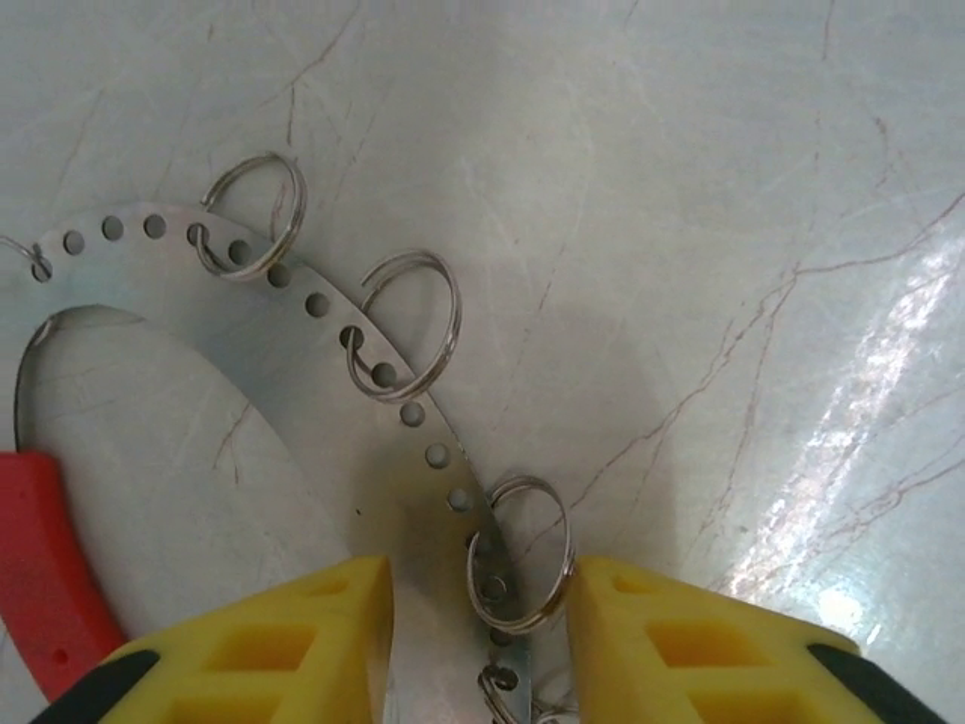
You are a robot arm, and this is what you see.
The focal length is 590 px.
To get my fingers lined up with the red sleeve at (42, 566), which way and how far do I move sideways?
82 mm to the left
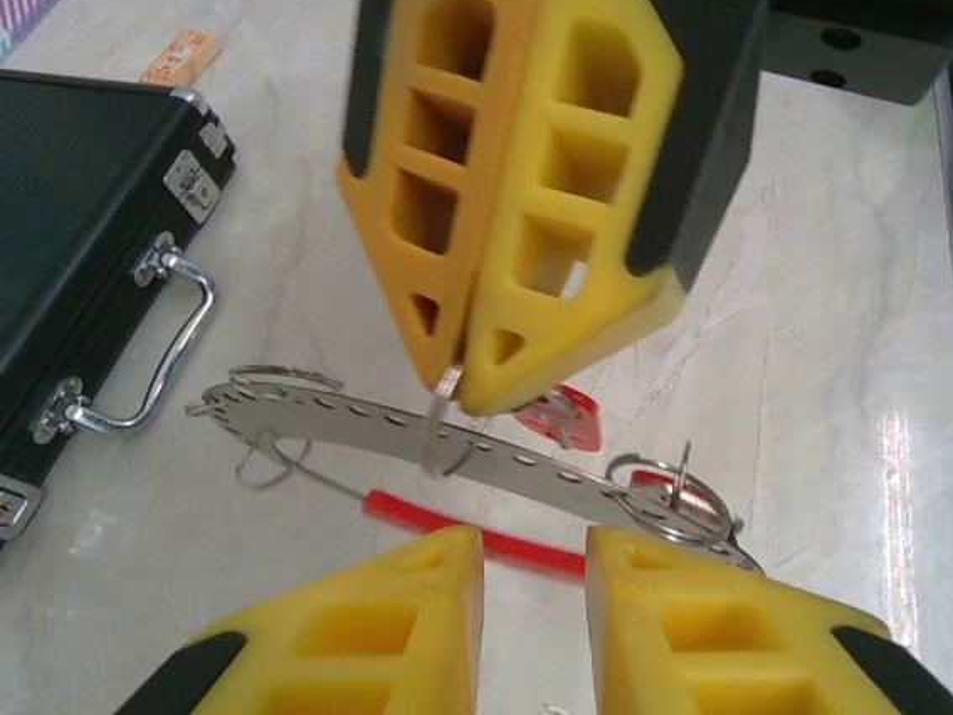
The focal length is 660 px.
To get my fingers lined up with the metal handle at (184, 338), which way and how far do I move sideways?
194 mm to the left
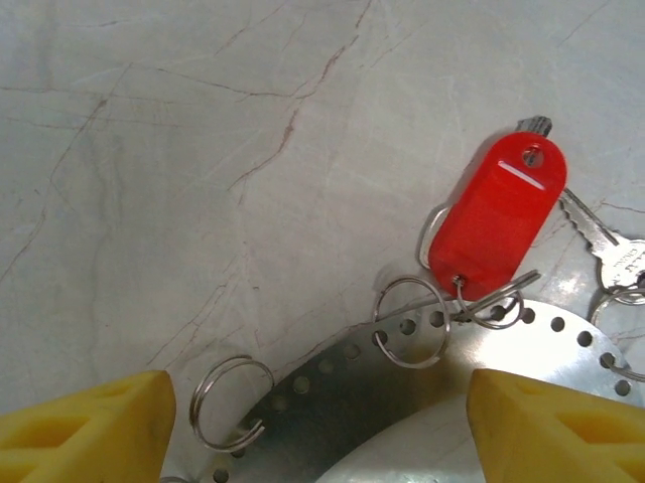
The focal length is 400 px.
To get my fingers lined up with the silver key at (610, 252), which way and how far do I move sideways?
80 mm to the right
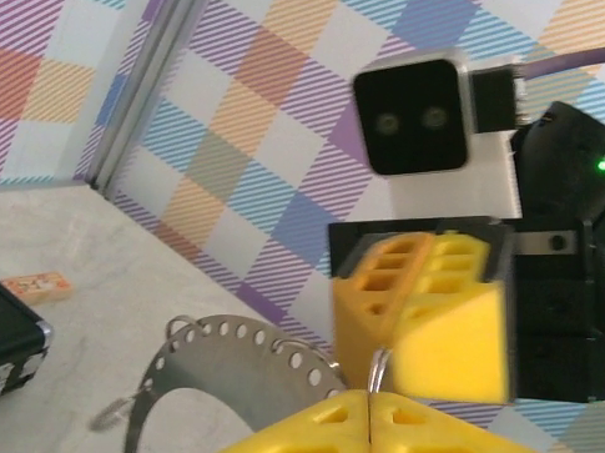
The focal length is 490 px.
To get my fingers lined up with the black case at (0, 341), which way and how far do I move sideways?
261 mm to the left
